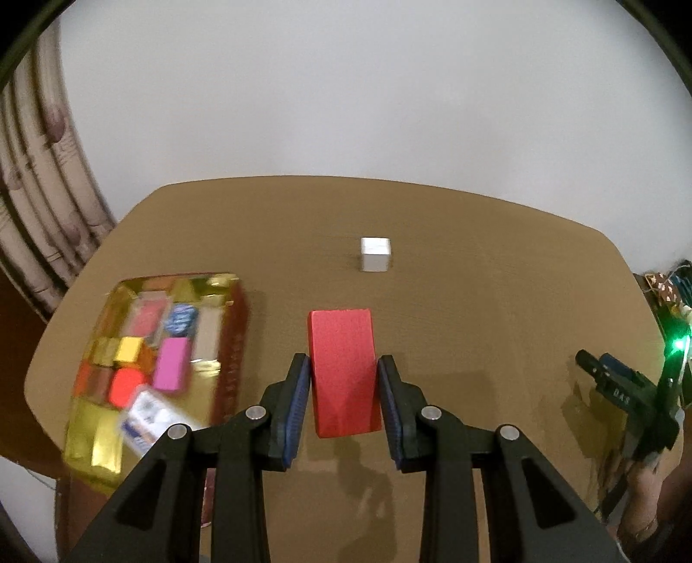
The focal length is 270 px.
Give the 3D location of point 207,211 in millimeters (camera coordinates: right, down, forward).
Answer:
(-246, -148, 415)

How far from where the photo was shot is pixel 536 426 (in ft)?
0.616

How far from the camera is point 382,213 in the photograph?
15.51 inches

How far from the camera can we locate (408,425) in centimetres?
7.2

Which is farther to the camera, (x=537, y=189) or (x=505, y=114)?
(x=537, y=189)

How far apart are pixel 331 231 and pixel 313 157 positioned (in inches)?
7.86

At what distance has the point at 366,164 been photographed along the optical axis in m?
0.456

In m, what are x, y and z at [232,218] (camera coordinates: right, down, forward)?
(-0.186, -0.126, 0.398)

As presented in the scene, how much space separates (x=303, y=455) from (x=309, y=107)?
0.494 meters

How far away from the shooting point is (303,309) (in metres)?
0.280

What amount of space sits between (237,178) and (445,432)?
580mm

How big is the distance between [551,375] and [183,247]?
0.524 metres

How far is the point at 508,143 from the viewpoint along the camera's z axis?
357 millimetres

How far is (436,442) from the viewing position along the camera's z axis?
0.205 feet

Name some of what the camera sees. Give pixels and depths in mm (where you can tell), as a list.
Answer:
- small white cube (375, 254): 295 mm
- red rectangular block (344, 373): 111 mm
- gold-lined box (93, 442)
- curtain (39, 182)
- brown table (476, 269): 319 mm

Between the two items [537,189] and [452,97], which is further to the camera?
[537,189]

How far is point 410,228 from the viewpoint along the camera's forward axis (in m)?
0.370

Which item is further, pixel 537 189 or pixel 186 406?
pixel 537 189
